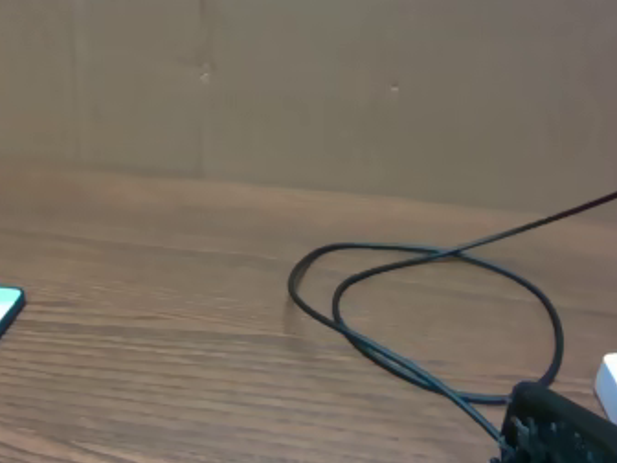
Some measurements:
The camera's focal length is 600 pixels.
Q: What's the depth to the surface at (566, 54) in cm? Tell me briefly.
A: 56.1 centimetres or so.
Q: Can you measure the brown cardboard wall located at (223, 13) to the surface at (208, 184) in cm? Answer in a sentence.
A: My estimate is 17.7 centimetres.
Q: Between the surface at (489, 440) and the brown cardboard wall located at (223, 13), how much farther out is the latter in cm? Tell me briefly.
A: 22.0 centimetres farther.
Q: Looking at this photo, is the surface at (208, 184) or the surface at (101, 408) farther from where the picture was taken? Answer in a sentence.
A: The more distant is the surface at (208, 184).
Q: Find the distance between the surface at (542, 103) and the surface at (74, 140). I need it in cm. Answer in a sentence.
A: It comes to 48.6 centimetres.
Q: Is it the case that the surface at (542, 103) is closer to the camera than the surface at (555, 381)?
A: No
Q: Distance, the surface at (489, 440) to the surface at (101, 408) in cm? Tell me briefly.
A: Just about 21.8 centimetres.
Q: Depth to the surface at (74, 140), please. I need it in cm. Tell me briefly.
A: 64.7 centimetres.
